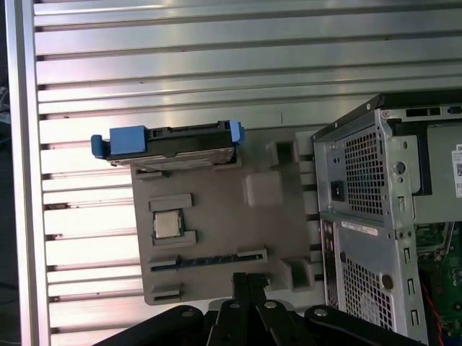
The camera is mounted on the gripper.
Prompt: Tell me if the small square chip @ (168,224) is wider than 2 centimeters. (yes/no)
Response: yes

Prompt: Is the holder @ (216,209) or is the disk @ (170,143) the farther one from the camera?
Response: Of the holder @ (216,209) and the disk @ (170,143), the more remote from the camera is the holder.

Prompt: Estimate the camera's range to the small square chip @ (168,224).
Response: The depth of the small square chip @ (168,224) is 35.7 centimeters.

